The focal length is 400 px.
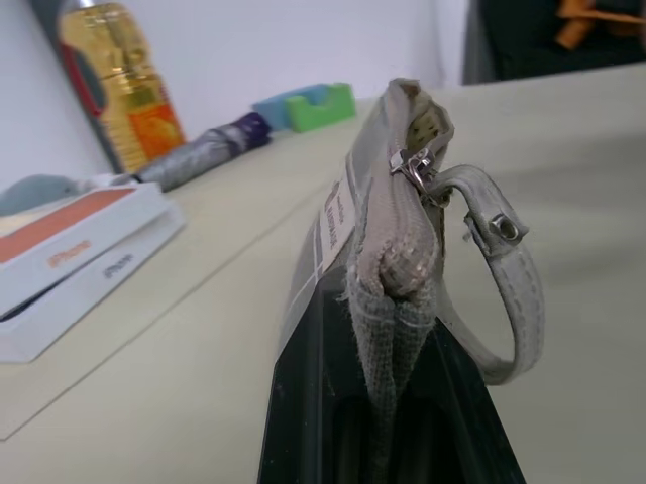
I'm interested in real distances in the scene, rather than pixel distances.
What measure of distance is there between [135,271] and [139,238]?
0.027 meters

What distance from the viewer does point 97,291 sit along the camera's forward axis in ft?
0.933

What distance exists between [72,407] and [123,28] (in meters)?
0.484

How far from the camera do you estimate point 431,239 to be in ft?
0.216

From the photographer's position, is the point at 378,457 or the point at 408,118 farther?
the point at 408,118

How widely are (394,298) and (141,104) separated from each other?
1.781 ft

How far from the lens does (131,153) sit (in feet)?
1.724

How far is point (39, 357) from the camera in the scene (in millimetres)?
243

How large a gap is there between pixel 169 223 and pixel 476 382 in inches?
13.31

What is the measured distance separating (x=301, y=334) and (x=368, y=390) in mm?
16

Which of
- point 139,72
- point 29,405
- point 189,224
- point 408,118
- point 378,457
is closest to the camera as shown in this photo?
point 378,457

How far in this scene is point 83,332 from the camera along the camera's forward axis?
0.256 m

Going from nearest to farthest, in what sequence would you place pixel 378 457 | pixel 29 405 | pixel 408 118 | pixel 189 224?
pixel 378 457 < pixel 408 118 < pixel 29 405 < pixel 189 224

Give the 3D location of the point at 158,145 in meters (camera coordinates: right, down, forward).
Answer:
(-0.217, -0.131, 0.529)

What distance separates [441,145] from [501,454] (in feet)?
0.255

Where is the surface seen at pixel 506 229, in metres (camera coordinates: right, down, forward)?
(0.032, -0.003, 0.070)

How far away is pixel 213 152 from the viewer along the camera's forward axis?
523 millimetres

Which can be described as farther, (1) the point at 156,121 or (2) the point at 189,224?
(1) the point at 156,121

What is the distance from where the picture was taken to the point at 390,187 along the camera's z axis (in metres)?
0.085

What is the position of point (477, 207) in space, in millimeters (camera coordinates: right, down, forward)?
(28, -7, 72)

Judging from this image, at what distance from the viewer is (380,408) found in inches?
2.38

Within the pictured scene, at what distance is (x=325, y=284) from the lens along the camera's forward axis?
7.7cm

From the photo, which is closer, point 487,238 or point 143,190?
point 487,238
